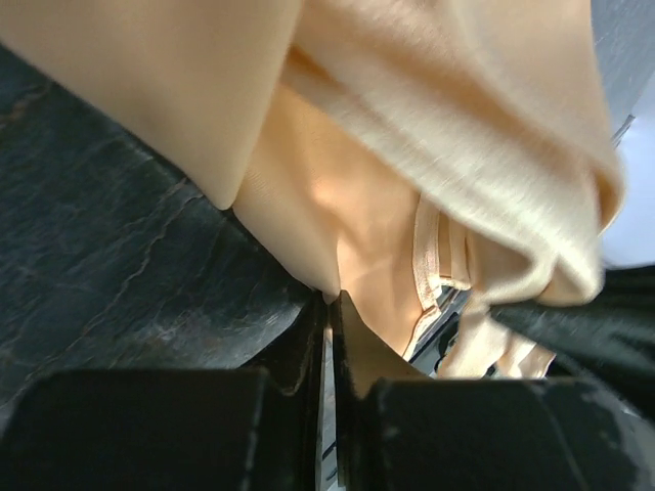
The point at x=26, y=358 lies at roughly 7.9 centimetres from the camera.
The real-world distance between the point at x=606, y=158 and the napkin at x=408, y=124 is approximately 4.5 centimetres.
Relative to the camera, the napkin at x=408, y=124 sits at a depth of 8.1 centimetres.
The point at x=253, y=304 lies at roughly 12.6 centimetres from the camera.
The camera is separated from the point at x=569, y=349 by 12.7 centimetres.
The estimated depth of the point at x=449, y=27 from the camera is 7.1 centimetres.
